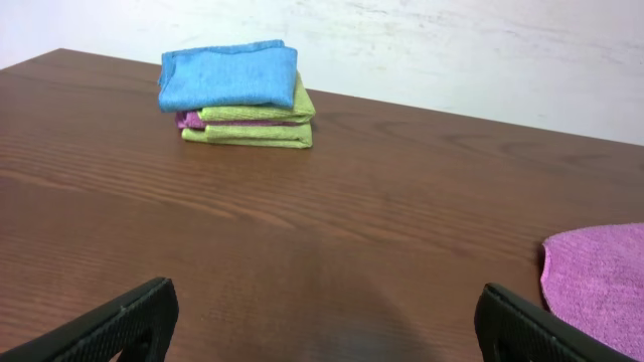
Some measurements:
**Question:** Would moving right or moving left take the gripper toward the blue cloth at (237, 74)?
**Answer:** Left

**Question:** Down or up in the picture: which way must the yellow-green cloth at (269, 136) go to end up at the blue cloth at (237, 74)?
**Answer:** Up

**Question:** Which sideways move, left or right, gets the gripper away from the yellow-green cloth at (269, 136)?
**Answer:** Right

